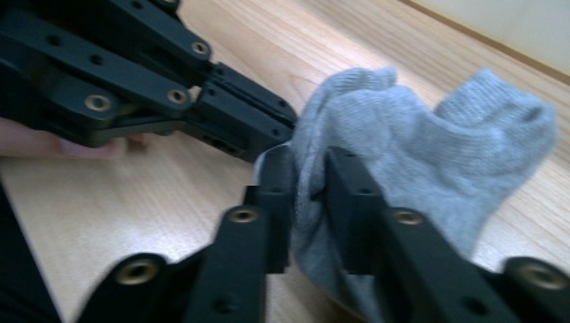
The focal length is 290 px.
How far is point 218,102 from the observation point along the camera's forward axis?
0.353 ft

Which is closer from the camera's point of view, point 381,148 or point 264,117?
point 381,148

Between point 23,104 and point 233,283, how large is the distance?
7.6 cm

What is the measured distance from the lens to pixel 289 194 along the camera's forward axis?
2.77 inches

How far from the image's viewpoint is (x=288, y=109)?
12.6cm

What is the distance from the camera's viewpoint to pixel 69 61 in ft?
0.261

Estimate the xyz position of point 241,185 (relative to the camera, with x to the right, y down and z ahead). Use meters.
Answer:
(-0.019, 0.010, 0.126)

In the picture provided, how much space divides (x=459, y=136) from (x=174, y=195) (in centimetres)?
10.9

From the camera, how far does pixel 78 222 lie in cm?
12.5

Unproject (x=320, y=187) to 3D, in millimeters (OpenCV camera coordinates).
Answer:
(11, 8, 87)

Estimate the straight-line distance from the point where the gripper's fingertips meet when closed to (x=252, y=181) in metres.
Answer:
0.027

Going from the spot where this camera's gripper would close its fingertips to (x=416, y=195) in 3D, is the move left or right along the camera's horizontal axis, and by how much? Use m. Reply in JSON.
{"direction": "right", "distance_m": 0.030}

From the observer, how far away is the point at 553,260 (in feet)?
0.332

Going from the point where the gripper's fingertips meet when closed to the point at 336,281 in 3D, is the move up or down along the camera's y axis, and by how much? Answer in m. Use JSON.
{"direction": "down", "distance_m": 0.028}

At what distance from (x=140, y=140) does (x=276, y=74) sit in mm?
76

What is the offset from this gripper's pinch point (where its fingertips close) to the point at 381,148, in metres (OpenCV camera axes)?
(0.021, -0.010, -0.021)

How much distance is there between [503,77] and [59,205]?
214mm

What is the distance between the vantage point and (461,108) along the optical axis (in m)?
0.088

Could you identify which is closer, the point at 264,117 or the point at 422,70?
the point at 264,117

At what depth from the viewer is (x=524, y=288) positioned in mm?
51

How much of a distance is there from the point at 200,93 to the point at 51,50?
0.144 ft

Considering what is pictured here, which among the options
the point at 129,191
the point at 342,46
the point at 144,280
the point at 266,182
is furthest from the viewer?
the point at 342,46

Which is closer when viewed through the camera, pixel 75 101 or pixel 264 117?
pixel 75 101

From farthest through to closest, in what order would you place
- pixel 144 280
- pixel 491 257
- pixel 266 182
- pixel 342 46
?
pixel 342 46, pixel 491 257, pixel 266 182, pixel 144 280

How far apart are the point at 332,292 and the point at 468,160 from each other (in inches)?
2.15

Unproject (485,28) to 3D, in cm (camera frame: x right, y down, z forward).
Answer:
(9.9, -6.5, 14.3)

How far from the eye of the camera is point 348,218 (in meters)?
0.069
